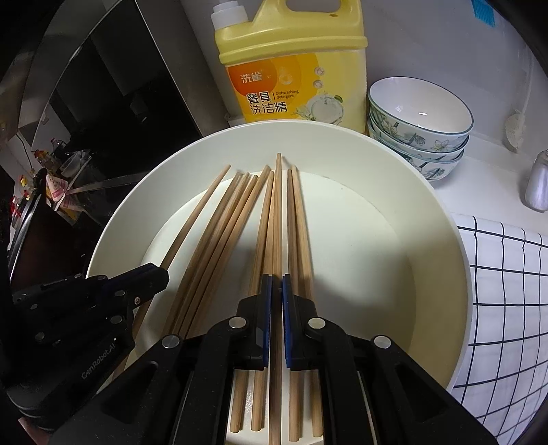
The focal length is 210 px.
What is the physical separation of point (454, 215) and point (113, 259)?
1.149 feet

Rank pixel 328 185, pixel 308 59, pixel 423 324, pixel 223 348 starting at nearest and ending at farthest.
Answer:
pixel 223 348, pixel 423 324, pixel 308 59, pixel 328 185

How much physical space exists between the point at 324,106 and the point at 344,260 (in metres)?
0.143

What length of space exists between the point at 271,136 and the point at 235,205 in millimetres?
76

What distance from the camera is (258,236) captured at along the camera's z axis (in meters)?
0.177

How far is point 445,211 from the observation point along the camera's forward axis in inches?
3.76

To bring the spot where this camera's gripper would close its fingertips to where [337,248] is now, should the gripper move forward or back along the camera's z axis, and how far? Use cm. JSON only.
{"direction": "forward", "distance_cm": 3.2}

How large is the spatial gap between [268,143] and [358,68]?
0.117m

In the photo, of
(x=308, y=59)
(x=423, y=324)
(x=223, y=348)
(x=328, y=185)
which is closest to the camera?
(x=223, y=348)

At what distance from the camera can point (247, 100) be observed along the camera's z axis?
17.9cm

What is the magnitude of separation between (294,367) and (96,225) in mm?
449

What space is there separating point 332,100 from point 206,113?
172mm

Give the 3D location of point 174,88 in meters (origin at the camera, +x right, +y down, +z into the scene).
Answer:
(-0.118, -0.170, 0.182)

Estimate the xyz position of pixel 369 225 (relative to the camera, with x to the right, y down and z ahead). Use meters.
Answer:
(0.078, -0.007, 0.164)

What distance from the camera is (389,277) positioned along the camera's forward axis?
0.458 feet

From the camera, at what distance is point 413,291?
12.8 cm

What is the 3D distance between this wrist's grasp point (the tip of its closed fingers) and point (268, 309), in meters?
0.042

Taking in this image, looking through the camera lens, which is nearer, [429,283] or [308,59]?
[429,283]

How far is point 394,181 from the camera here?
0.136 metres

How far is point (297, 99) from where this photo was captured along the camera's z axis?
0.168m

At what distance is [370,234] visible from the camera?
16.1 cm

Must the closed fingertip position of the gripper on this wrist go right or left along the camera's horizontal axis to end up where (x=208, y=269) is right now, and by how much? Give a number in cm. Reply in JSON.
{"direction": "left", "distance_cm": 5.7}

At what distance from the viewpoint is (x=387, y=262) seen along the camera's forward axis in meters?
0.145

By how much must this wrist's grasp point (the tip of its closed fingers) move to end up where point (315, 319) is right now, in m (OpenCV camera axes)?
(0.015, -0.002, -0.049)

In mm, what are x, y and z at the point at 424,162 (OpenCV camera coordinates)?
(137, -66, 151)
